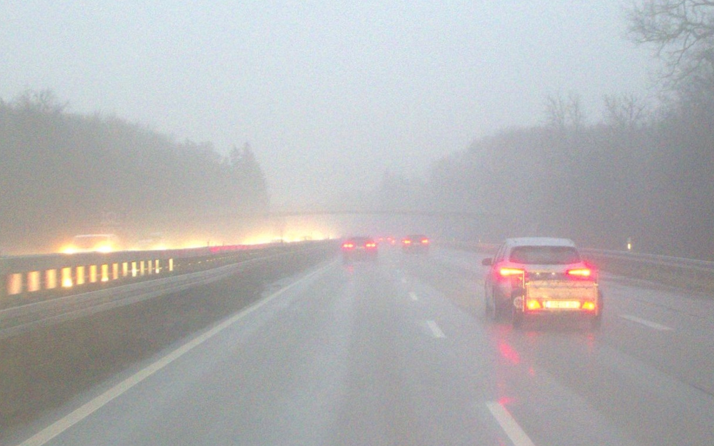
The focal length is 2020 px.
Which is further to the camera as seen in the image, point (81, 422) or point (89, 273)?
point (89, 273)

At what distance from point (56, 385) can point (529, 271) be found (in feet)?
46.0

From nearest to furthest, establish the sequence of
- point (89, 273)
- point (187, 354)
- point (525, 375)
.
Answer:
point (187, 354) → point (89, 273) → point (525, 375)

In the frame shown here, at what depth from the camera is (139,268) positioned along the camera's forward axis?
33.6 meters

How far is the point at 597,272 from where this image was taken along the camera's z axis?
31891 mm

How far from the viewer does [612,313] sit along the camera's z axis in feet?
104

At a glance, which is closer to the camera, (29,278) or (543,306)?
(29,278)

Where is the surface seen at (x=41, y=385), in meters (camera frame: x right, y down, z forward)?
(-2.96, 1.52, 18.97)

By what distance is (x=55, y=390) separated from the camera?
62.2ft

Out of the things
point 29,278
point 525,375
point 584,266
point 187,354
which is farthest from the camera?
point 584,266

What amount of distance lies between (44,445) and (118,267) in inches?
653

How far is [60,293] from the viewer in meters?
25.4

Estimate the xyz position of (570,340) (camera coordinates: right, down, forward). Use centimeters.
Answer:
(337, 184, 3181)

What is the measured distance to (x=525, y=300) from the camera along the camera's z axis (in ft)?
105

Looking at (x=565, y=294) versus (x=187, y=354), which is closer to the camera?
(x=187, y=354)

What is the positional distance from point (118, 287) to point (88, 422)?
14.6 m

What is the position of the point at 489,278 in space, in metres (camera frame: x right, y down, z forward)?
(2.10, 0.87, 31.91)

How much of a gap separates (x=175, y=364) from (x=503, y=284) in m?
9.54

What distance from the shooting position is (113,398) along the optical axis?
58.6 feet

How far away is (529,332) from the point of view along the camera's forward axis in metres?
31.9

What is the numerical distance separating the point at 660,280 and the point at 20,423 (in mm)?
17497

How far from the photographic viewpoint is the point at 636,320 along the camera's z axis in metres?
31.8

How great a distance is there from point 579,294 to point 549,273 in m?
3.04
